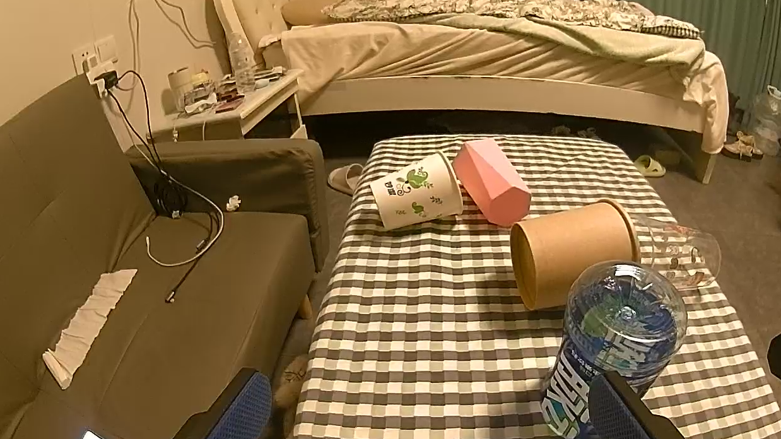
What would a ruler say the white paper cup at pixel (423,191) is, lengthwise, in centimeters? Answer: 8.1 centimeters
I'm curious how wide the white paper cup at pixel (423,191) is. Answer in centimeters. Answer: 5.8 centimeters
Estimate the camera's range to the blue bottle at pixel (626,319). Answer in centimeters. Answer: 17.4 centimeters
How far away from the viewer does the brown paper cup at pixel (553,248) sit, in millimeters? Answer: 274 millimeters
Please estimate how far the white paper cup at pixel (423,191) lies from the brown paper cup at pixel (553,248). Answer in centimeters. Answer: 14.7 centimeters
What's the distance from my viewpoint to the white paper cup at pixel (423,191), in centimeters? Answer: 36.8 centimeters
